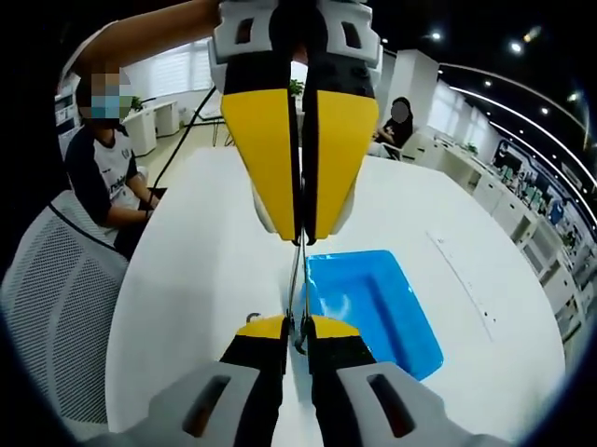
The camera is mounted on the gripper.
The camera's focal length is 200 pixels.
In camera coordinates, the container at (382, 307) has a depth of 0.227 meters.
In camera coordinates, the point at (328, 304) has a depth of 0.227 meters.
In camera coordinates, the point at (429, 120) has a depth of 3.327 meters.
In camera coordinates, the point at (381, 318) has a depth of 0.217 meters.
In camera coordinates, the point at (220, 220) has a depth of 0.318 meters.
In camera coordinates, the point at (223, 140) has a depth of 2.683 meters.
